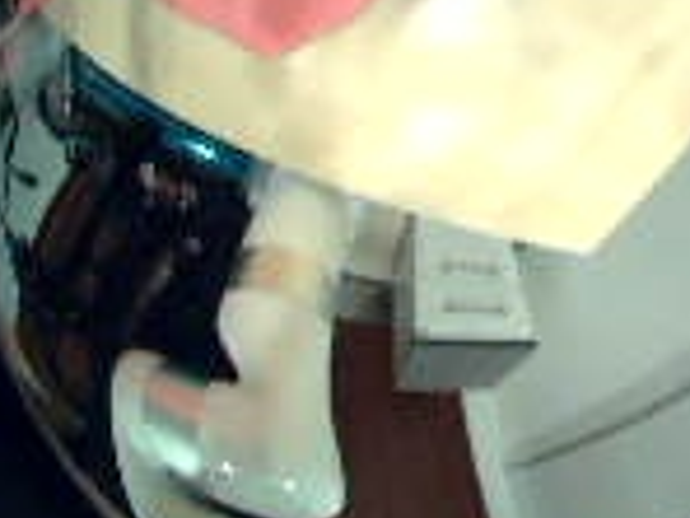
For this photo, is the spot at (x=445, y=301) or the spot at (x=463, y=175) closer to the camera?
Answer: the spot at (x=463, y=175)
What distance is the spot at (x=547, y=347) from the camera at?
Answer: about 114.3 centimetres
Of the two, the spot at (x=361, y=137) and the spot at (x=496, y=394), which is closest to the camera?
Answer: the spot at (x=361, y=137)
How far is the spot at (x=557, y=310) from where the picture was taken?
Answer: about 109.9 centimetres
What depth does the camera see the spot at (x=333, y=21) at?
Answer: about 23.5 centimetres
